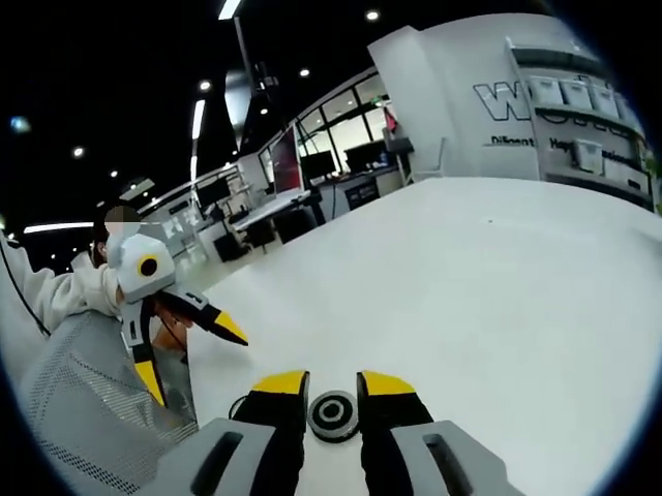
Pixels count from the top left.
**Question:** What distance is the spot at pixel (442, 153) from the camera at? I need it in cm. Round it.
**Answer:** The camera is 164 cm from the spot at pixel (442, 153).

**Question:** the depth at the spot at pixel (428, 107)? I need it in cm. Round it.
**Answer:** It's 152 cm away.

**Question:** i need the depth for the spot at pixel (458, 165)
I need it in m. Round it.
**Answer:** I'd say 1.57 m.

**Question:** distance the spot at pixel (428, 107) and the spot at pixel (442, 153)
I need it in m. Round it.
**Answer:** Best guess: 0.47 m.

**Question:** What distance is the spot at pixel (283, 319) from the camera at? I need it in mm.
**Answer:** The camera is 297 mm from the spot at pixel (283, 319).

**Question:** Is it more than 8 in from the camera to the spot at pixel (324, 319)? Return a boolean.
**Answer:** True

